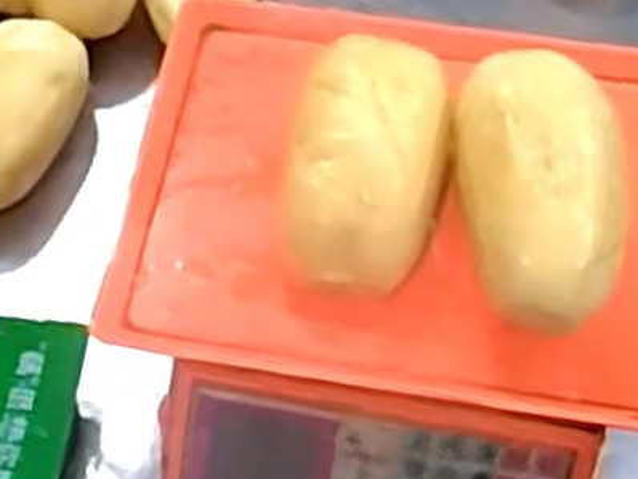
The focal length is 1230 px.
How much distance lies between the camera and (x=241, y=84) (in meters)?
0.699

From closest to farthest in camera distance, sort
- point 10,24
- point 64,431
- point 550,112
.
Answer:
point 550,112, point 64,431, point 10,24

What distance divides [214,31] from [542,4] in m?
0.300

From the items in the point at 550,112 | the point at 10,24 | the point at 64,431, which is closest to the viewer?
the point at 550,112

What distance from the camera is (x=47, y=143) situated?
785mm

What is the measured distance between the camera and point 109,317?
0.603 meters

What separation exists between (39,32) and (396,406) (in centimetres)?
36.4

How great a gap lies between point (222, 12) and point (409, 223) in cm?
20.8

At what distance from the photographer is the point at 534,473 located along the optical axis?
617 mm

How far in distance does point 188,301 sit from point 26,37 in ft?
0.880

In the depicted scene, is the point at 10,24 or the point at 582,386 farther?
the point at 10,24

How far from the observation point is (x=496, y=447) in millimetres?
617

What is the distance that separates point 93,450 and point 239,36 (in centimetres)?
25.7

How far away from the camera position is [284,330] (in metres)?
0.605

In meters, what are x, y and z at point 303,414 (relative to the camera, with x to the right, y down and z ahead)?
(-0.008, 0.088, 0.621)

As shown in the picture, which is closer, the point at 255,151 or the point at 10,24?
the point at 255,151

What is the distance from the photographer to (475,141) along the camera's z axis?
0.593 metres

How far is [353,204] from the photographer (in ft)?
1.927

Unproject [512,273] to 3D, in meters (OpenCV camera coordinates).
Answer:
(0.088, 0.016, 0.574)

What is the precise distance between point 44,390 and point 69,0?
0.289m

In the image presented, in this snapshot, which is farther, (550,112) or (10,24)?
(10,24)

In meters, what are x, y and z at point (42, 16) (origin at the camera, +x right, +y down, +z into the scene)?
(-0.184, -0.148, 0.818)

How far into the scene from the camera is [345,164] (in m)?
0.591
